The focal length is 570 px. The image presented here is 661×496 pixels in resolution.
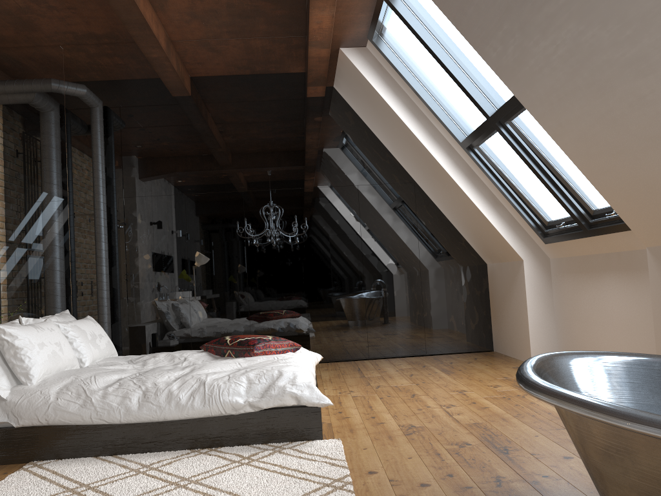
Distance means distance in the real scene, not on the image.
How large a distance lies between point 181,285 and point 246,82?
8.02 ft

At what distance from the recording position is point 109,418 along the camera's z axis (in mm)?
3201

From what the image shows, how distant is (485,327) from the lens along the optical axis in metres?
6.60

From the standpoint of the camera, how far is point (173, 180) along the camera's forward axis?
6.53m

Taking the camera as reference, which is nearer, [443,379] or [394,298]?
[443,379]

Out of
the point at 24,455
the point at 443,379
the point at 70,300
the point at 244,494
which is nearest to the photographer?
the point at 244,494

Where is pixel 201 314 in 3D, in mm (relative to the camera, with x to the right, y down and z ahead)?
(-1451, 753, 6452)

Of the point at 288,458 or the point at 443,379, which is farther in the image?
the point at 443,379

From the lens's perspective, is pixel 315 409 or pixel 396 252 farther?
pixel 396 252

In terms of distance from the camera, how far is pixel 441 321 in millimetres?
6581

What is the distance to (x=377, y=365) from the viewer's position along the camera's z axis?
6.00m

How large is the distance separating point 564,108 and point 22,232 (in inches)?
161

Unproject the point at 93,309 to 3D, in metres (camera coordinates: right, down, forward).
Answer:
(-2.64, 0.68, 6.39)

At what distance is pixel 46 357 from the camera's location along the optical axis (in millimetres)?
3520

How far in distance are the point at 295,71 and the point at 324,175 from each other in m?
1.26

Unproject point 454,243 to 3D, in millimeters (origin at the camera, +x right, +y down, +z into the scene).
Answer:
(1435, -49, 6648)

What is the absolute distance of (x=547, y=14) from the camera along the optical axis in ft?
9.26

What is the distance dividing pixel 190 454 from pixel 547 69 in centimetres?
287

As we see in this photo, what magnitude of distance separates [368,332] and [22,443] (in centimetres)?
397

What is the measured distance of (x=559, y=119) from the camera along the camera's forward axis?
11.1 ft

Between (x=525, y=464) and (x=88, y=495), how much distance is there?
6.61ft

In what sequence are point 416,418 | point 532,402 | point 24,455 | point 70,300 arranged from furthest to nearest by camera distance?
point 70,300 > point 532,402 > point 416,418 > point 24,455

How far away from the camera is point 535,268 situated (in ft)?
18.2
